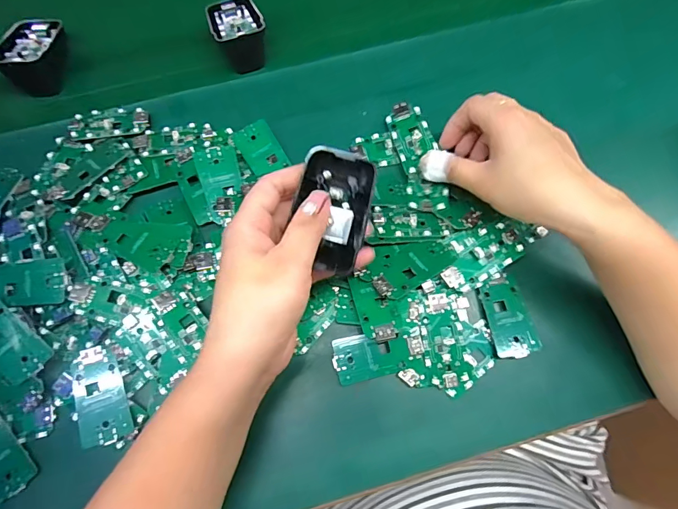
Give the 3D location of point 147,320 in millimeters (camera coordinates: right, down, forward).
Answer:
(-134, 46, 276)

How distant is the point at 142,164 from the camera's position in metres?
0.322

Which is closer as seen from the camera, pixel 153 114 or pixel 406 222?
pixel 406 222

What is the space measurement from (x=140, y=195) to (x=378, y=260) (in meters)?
0.198

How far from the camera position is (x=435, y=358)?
0.288m

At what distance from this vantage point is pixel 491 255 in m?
0.301

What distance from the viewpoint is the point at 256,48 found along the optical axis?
353mm

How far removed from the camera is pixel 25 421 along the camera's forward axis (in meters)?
0.270

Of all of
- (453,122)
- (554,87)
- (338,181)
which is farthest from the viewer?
(554,87)

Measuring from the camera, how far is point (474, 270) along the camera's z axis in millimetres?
300

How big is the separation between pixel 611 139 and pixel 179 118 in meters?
0.404

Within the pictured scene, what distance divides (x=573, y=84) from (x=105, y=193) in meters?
0.430

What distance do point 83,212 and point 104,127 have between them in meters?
0.081

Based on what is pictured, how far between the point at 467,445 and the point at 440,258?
0.467 feet

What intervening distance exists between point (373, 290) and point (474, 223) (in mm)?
94

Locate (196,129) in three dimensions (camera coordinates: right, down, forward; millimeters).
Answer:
(-123, -107, 341)

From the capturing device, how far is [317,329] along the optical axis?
0.298m

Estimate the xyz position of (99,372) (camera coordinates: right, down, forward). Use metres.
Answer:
(-0.165, 0.082, 0.272)

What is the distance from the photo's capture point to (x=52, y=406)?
0.893 feet

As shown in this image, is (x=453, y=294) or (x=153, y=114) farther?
(x=153, y=114)

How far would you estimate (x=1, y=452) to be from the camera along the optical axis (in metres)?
0.267

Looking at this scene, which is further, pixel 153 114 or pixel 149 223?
pixel 153 114

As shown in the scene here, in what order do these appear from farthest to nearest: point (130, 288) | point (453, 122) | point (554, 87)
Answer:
point (554, 87) → point (453, 122) → point (130, 288)
